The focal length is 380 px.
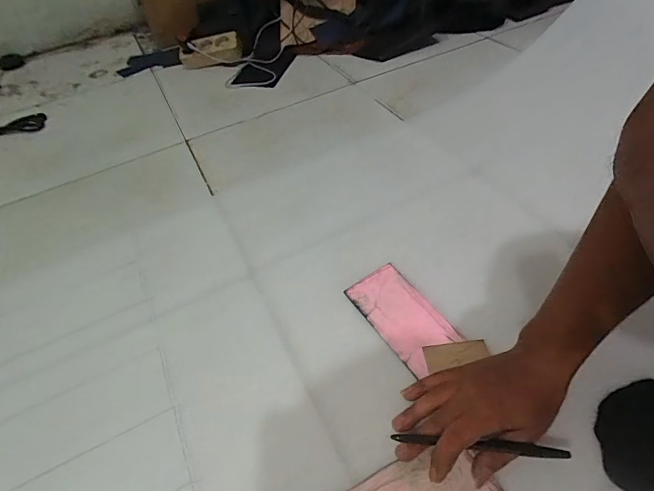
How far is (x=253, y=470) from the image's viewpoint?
374 mm

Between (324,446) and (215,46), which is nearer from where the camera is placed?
(324,446)

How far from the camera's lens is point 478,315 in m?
0.47

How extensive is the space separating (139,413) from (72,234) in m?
0.33

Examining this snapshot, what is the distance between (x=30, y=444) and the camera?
16.02 inches

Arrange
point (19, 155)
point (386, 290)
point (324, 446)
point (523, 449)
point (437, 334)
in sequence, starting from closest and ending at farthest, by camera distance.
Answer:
point (523, 449)
point (324, 446)
point (437, 334)
point (386, 290)
point (19, 155)

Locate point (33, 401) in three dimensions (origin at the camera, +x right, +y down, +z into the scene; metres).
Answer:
(-0.338, 0.180, 0.440)

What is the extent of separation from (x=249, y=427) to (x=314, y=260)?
22.7 cm

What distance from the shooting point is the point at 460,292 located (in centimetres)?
48.5

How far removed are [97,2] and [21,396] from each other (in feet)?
4.04

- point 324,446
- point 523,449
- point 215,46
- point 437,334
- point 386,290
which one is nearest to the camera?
point 523,449

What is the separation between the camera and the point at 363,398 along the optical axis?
40.8 centimetres

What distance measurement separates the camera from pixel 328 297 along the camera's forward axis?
502 millimetres

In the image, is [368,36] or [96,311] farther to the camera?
[368,36]

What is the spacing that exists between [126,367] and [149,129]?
557 millimetres

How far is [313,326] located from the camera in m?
0.48

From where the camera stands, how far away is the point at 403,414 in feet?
1.27

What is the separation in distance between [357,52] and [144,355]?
0.84m

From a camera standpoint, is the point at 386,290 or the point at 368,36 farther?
the point at 368,36

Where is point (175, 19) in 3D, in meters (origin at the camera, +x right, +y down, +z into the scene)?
(-0.412, -0.611, 1.033)

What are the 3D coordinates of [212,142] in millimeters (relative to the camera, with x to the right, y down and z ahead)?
(-222, -200, 739)

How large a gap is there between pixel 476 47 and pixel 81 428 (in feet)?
3.53

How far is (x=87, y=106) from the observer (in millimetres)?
890
